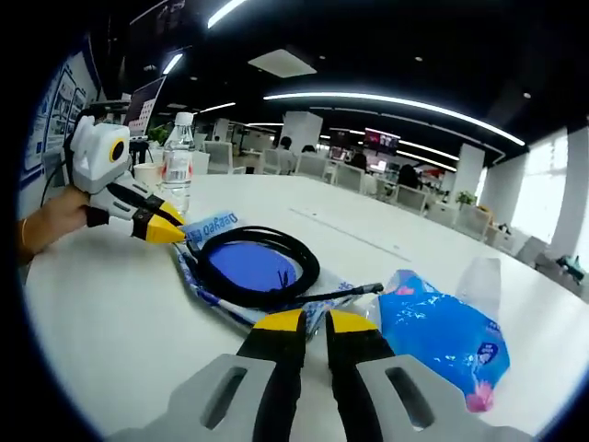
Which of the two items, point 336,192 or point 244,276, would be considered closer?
point 244,276

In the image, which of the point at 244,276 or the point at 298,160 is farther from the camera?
the point at 298,160

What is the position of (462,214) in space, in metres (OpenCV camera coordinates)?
(2.056, -0.137, 2.077)

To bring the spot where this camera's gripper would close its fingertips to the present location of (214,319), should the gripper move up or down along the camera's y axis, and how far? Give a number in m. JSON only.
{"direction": "down", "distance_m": 0.026}

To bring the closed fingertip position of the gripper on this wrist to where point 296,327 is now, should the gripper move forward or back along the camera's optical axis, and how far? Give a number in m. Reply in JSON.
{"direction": "back", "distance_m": 0.040}

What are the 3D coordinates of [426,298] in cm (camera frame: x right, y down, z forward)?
(7.9, 5.1, 11.0)

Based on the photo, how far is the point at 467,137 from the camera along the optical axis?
129.63 inches

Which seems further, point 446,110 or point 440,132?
point 440,132

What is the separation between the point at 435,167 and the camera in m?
4.163

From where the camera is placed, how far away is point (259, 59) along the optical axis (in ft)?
8.162

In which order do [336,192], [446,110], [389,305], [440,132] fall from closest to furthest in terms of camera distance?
[389,305], [336,192], [446,110], [440,132]

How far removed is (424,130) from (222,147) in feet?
15.282

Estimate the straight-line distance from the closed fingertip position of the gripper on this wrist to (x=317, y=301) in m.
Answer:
0.040

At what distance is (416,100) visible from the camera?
9.712 feet

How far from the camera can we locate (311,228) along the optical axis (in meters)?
0.392

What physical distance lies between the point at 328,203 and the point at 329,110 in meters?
4.938

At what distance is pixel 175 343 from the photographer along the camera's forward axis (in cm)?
10.0

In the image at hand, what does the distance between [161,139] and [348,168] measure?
279.6 cm

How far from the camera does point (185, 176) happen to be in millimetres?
274

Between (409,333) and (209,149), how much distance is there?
2565 millimetres

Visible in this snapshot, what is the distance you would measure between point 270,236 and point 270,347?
7.62 inches

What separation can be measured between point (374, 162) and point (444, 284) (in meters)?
3.201

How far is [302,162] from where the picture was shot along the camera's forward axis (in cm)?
281.4

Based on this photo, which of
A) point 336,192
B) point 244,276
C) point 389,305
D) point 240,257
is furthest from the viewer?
point 336,192

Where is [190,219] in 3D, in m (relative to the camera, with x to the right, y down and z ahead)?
(-0.213, -0.008, 0.296)

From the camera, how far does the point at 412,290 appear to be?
12.7 centimetres

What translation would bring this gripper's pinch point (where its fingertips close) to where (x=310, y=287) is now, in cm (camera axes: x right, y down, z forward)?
(-1.2, 0.9, 6.3)
